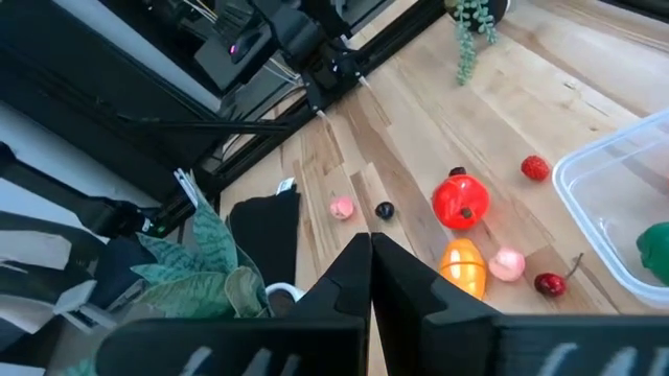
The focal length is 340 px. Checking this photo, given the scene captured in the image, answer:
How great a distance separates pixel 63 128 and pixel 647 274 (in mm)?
3077

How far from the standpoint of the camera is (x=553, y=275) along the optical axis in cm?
29.6

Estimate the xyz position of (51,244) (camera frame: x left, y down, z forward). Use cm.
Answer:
(148.5, 29.0, 172.6)

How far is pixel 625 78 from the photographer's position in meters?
0.37

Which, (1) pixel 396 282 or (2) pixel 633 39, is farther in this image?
(2) pixel 633 39

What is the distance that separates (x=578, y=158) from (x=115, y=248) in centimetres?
224.5

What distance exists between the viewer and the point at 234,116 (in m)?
3.40

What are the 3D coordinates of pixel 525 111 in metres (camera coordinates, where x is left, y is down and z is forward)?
(-0.230, -0.096, 0.422)

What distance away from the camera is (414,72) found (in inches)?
23.62

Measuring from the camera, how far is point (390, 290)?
3.03 inches

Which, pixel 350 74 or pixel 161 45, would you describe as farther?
pixel 161 45

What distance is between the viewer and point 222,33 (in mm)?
1226

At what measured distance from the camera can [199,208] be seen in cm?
33.1

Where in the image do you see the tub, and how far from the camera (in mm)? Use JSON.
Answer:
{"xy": [617, 209], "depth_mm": 308}

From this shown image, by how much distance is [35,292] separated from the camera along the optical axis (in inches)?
58.98

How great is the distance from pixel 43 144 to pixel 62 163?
0.17 meters

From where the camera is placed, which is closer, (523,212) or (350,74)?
(523,212)

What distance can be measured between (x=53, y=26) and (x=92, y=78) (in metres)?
0.42
